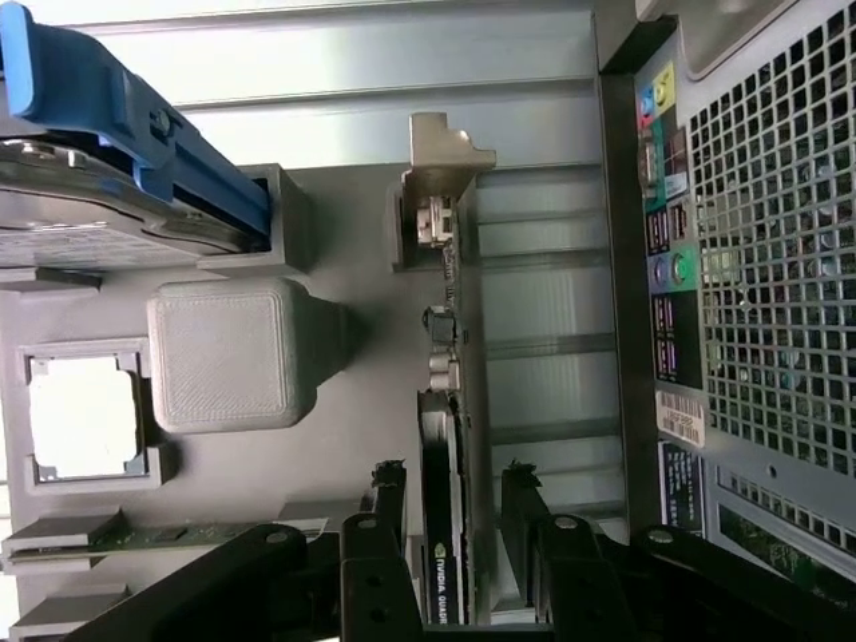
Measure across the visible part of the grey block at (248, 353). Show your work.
Actual span ≈ 2.8 cm
Opposite edges: (245, 280), (253, 430)
Apparent span = √((253 - 245)² + (430 - 280)²) = 150 px
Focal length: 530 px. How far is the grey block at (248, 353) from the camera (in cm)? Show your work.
Distance = focal length · actual span / apparent span = 530 · 2.8 / 150 = 9.9 cm
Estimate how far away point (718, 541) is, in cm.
22.3
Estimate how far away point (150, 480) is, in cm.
22.3
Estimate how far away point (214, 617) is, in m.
0.081
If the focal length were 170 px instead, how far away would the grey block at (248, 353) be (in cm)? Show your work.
Distance = focal length · actual span / apparent span = 170 · 2.8 / 150 = 3.2 cm
